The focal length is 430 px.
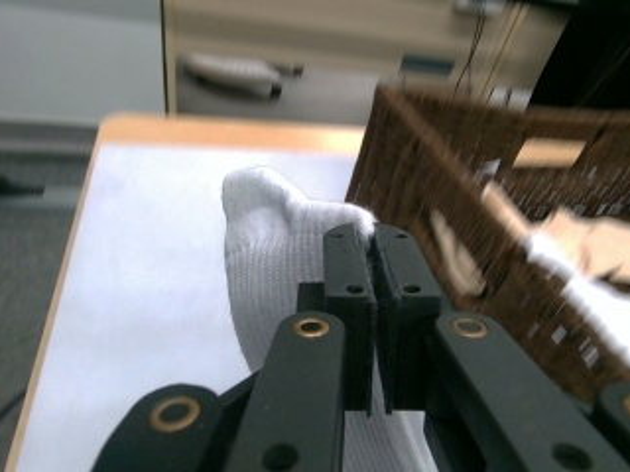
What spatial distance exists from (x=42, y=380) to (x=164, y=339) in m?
0.063

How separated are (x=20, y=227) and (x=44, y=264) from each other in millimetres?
165

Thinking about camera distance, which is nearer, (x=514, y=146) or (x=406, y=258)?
(x=406, y=258)

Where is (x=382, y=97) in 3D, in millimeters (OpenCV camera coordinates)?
(46, -94, 290)

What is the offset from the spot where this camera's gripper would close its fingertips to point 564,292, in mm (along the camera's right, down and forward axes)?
(88, 15, 54)

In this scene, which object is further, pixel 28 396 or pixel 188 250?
pixel 188 250

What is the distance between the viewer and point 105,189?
0.350m

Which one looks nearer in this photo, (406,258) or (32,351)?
(406,258)

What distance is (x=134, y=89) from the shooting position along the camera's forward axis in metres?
1.375

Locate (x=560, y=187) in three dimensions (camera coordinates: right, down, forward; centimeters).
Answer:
(23.8, -4.7, 40.9)

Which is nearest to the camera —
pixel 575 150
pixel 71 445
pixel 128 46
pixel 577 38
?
pixel 71 445

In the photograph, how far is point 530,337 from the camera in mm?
177

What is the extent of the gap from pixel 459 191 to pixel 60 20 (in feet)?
4.544

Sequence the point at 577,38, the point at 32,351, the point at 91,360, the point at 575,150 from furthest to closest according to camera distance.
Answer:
the point at 577,38 → the point at 32,351 → the point at 575,150 → the point at 91,360

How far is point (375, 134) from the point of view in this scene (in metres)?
0.304

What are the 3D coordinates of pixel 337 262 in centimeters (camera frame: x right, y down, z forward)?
(0.5, 0.6, 9.1)

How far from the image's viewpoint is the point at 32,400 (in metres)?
0.217

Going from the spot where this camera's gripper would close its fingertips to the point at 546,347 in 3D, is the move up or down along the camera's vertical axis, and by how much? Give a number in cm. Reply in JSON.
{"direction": "down", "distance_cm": 3.8}

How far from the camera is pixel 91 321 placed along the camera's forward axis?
0.842ft

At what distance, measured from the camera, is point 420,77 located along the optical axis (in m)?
1.595

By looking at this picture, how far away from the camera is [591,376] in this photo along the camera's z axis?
0.154 metres

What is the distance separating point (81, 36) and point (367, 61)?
903 millimetres

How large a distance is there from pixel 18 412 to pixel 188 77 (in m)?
1.594

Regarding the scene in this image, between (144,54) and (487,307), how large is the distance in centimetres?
139.3

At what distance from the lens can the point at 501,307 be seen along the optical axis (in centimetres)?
19.2

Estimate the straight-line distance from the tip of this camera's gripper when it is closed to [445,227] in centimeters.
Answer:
13.7

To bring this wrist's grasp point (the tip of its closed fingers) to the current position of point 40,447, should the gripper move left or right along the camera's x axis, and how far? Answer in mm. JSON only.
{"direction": "left", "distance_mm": 141}
